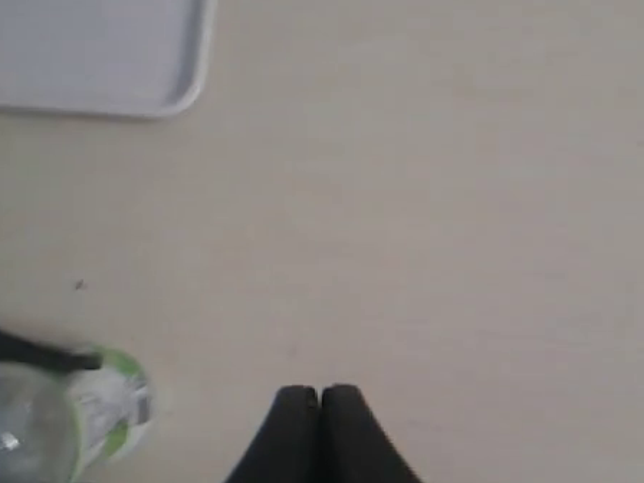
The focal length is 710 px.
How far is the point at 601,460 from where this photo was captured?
0.38 m

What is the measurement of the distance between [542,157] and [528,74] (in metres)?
0.05

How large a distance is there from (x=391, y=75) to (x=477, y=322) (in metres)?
0.16

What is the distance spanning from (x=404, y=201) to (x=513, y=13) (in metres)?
0.13

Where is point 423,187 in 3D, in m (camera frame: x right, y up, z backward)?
(0.061, 0.033, -0.428)

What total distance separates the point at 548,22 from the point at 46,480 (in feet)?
1.20

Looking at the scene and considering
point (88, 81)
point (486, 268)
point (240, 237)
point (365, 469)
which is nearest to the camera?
point (365, 469)

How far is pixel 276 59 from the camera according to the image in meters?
0.47

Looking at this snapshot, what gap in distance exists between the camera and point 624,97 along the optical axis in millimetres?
413

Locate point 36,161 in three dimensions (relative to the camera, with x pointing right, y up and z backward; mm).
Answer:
(-197, 55, -490)

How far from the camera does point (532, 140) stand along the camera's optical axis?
41.9cm

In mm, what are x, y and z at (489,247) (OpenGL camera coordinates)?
(97, -4, -412)

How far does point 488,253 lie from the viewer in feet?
1.35

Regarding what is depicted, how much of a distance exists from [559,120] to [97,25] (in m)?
0.32

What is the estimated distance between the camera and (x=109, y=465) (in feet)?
1.43

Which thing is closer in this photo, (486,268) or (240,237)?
(486,268)

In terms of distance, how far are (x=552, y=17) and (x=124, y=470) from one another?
0.38m

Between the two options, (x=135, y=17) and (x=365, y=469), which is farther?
(x=135, y=17)

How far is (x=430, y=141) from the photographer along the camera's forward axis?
433mm

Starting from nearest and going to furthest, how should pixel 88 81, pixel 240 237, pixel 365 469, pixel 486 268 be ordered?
pixel 365 469 < pixel 486 268 < pixel 240 237 < pixel 88 81

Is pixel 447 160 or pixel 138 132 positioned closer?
pixel 447 160

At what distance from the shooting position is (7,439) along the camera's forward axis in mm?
260

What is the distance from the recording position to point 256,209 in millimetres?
449
